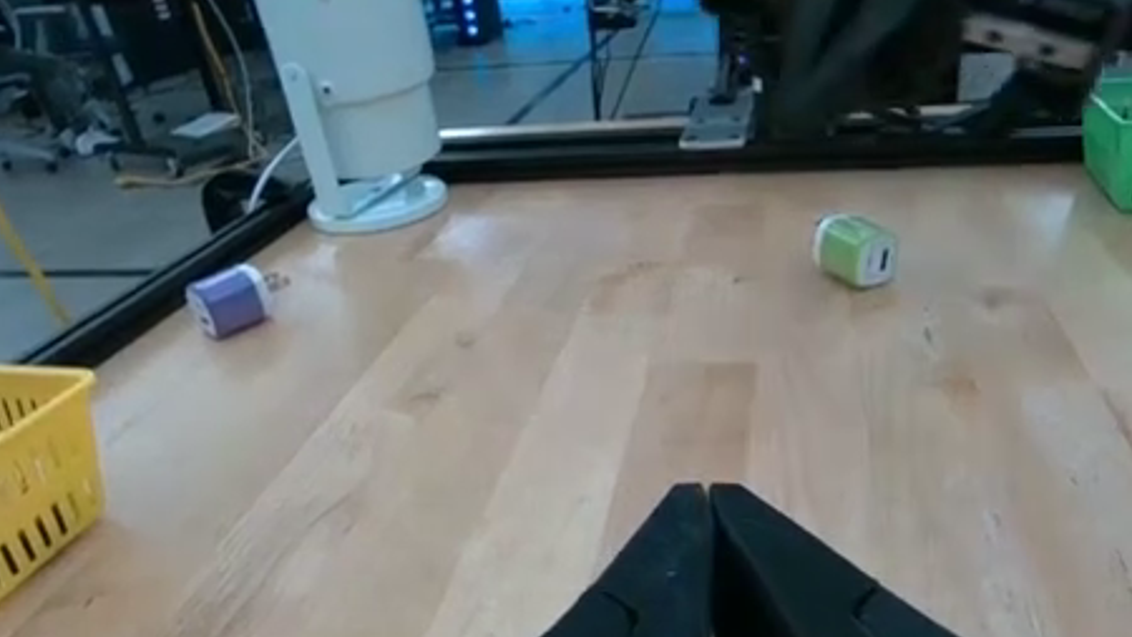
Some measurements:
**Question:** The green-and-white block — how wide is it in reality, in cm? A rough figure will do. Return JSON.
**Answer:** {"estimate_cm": 4}

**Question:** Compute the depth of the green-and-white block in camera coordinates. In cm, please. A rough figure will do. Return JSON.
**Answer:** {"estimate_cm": 42}

